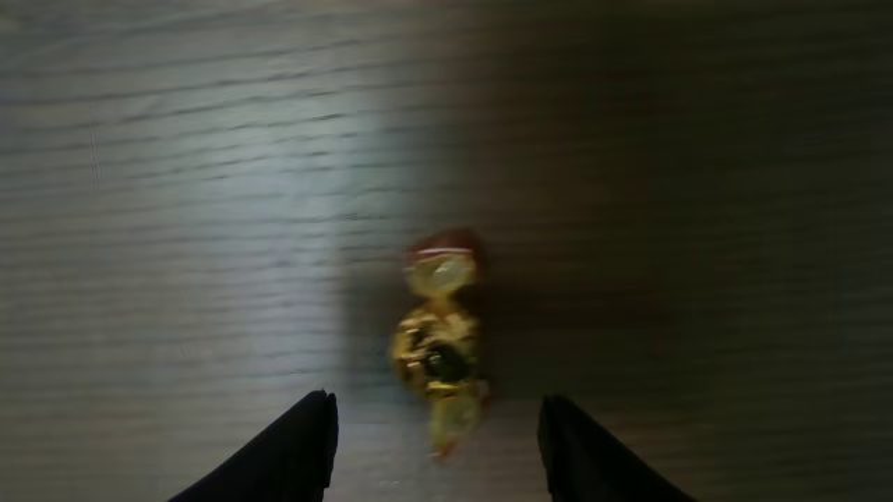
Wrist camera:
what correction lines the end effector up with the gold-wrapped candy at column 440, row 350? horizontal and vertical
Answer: Left by 0.1 cm and up by 0.6 cm.
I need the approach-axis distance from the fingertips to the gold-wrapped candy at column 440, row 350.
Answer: 0.8 cm.
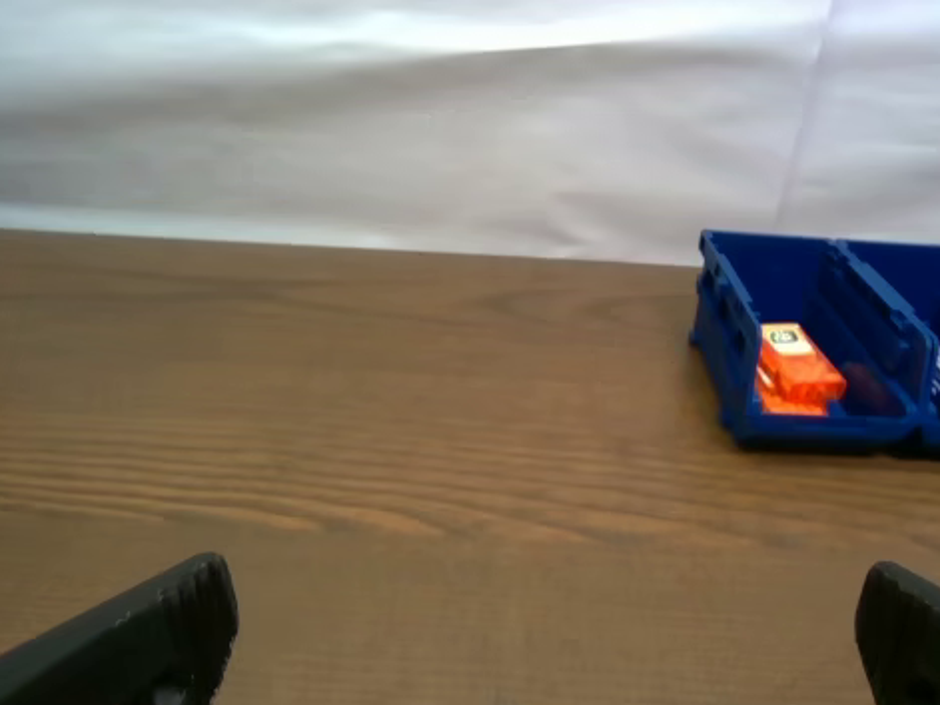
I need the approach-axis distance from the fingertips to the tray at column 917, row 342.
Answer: 26.9 cm.
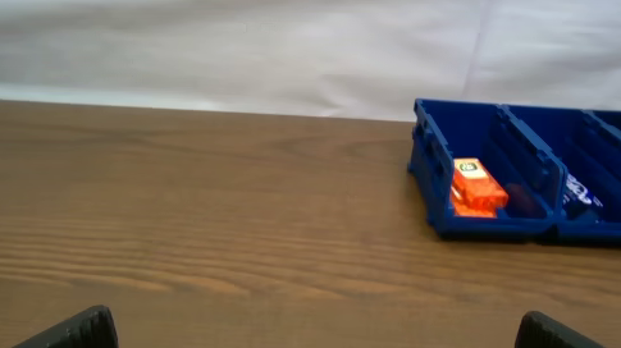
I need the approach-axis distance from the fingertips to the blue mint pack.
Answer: 30.3 cm.
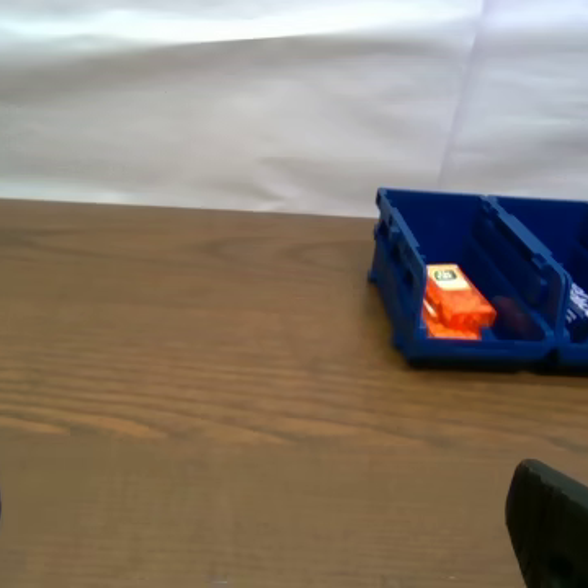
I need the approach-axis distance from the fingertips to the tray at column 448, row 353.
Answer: 25.1 cm.
